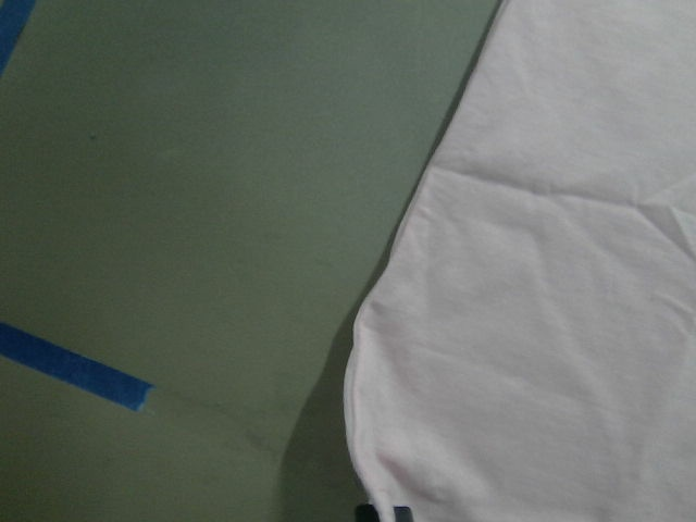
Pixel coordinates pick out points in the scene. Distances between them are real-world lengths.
need distance the point at (188, 45) to the point at (387, 25)

6.9 cm.

i need the depth for the point at (294, 271)

17.2 cm.

Estimate how far the point at (294, 271) lies from the point at (408, 415) in the physical scene.

6.2 cm.

What is the depth value of the point at (387, 25)?

17.5 cm.

How far into the scene is the point at (451, 456), counting from the camera?

17.1 cm.

Need depth of the point at (188, 45) from the camera.

17.4 cm.

How far from the point at (495, 261) is the point at (451, 456)?

6.8 cm.

What distance separates the point at (495, 261) from the camera?

17.4 cm.

